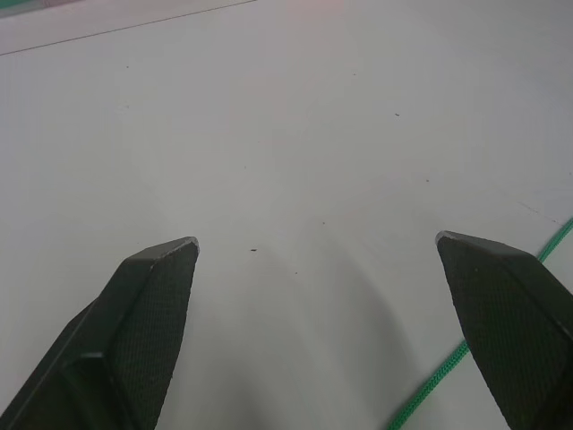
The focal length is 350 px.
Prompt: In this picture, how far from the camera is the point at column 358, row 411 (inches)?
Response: About 4.5 in.

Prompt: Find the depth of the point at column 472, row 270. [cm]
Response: About 8.2 cm.

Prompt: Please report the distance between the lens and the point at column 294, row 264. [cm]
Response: About 14.7 cm.

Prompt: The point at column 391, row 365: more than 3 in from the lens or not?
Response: Yes.

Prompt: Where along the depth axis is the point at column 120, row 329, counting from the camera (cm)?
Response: About 5.8 cm.

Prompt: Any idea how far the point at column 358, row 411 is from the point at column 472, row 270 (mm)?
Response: About 64 mm.

